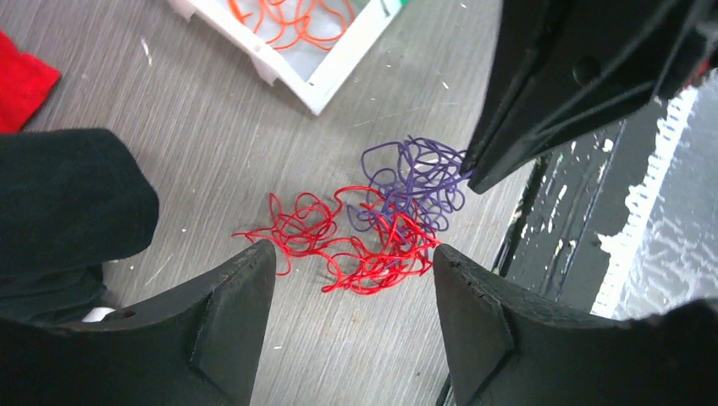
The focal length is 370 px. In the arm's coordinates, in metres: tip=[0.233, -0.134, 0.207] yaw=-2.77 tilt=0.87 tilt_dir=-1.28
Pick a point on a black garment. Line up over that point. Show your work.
Black garment: pixel (78, 196)
Spot straight below the gripper: (336, 222)
Gap right in the image: about -0.128 m
Gap up in the image: about 0.022 m
Image right, in the arm's axes = (cos(yaw), sin(yaw)) = (cos(-2.77), sin(-2.77)) = (-0.932, -0.363)
Image up, in the arm's axes = (-sin(yaw), cos(yaw)) = (0.363, -0.932)
Move = gap right * image right + gap up * image up = -0.128 * (-0.932, -0.363) + 0.022 * (0.363, -0.932) = (0.127, 0.026) m
New position = tip + move = (0.233, -0.134) + (0.127, 0.026) = (0.360, -0.108) m
Length of the move = sqrt(0.127^2 + 0.026^2) = 0.130 m
Lined up already (within 0.02 m)? 0.130 >= 0.02, so no
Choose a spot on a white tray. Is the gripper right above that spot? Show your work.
White tray: pixel (315, 75)
Spot straight below the gripper: (336, 222)
Gap right in the image: about -0.019 m
Gap up in the image: about 0.120 m
Image right, in the arm's axes = (cos(yaw), sin(yaw)) = (cos(-2.77), sin(-2.77)) = (-0.932, -0.363)
Image up, in the arm's axes = (-sin(yaw), cos(yaw)) = (0.363, -0.932)
Move = gap right * image right + gap up * image up = -0.019 * (-0.932, -0.363) + 0.120 * (0.363, -0.932) = (0.061, -0.105) m
New position = tip + move = (0.233, -0.134) + (0.061, -0.105) = (0.294, -0.239) m
Length of the move = sqrt(0.061^2 + (-0.105)^2) = 0.121 m
Lined up (within 0.02 m)? 0.121 >= 0.02, so no
